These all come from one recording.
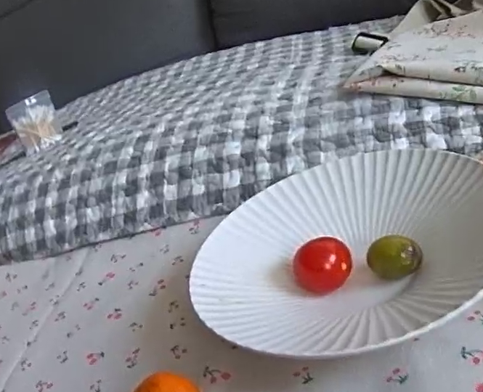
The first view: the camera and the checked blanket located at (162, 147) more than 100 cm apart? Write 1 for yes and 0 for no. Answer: 0
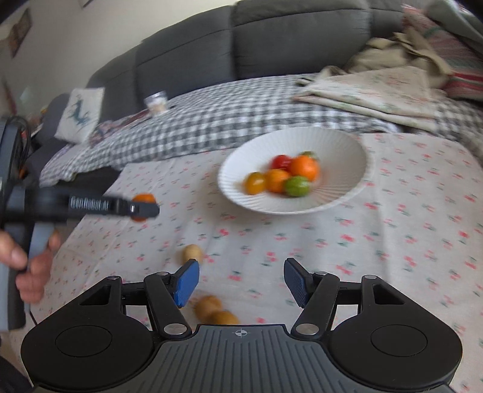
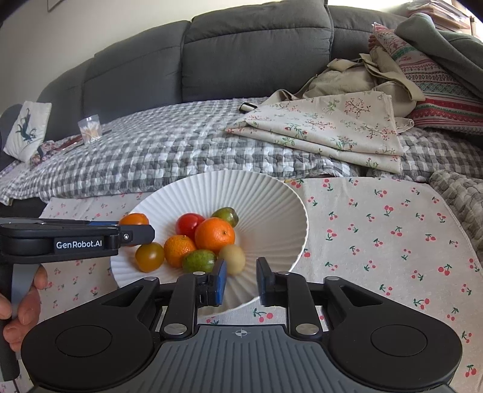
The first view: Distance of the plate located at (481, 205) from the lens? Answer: About 32.5 cm from the camera.
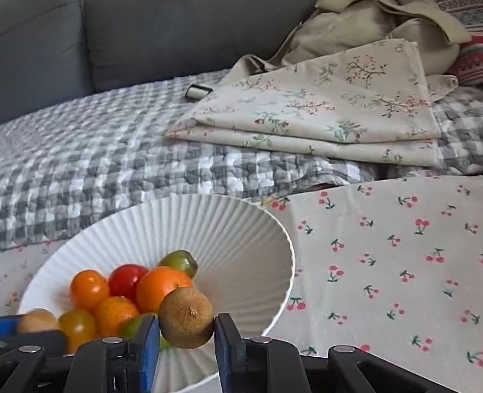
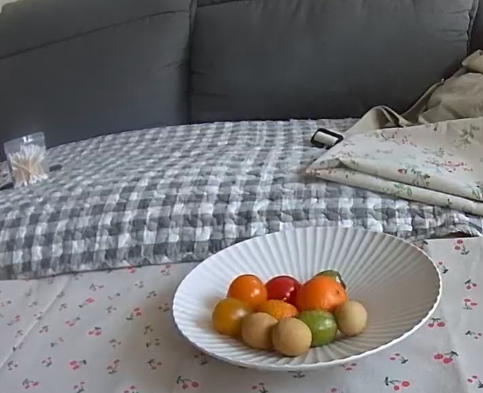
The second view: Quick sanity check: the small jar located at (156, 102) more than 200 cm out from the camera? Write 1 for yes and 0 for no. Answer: 0
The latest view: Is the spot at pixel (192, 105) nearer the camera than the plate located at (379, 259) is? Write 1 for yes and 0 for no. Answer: 0
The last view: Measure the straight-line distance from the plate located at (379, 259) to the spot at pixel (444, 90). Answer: Roughly 51.2 cm.
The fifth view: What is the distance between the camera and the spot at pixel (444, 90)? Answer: About 83.0 cm.
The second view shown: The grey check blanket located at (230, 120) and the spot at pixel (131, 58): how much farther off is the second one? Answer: By about 52.8 cm.
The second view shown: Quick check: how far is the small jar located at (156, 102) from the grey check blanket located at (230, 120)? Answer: Roughly 37.3 cm.
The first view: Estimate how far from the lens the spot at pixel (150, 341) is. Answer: About 37.9 cm.
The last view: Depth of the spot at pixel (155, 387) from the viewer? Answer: The camera is 36.4 cm from the spot at pixel (155, 387).
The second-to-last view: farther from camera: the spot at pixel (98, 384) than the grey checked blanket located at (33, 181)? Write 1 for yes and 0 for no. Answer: 0
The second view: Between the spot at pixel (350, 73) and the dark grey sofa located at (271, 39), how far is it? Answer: That's roughly 38.5 cm.
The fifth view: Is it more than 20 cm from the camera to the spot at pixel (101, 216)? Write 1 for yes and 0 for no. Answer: 1
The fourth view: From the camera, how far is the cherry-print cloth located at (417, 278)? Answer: Somewhere near 25.9 cm.
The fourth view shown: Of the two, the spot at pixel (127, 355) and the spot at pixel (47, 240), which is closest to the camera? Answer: The spot at pixel (127, 355) is closest.
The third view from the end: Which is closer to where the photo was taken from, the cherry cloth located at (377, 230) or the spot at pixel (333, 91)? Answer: The cherry cloth located at (377, 230) is closer.
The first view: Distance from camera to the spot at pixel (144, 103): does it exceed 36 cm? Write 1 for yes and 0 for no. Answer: 1
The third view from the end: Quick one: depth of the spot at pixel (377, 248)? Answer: Its depth is about 21.3 cm.
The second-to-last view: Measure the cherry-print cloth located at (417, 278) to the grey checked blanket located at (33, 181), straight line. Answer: roughly 44.3 cm
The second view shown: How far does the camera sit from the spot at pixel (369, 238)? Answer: 22.2 cm or so.
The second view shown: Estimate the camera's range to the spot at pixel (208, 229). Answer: About 30.7 cm.
